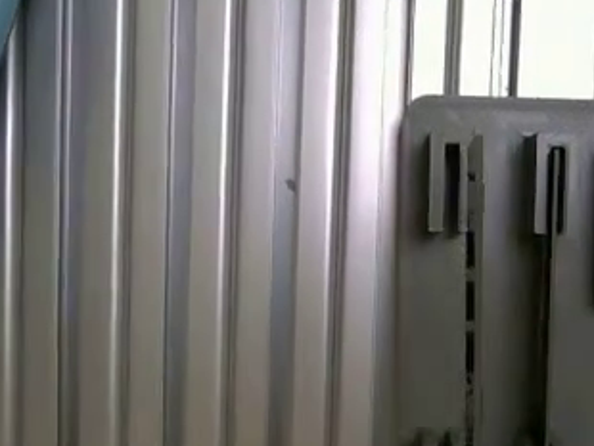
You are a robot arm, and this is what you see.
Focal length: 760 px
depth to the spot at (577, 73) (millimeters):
276
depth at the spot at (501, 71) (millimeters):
281
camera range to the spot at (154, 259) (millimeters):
295
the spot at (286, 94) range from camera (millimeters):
291
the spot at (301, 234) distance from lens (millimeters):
289
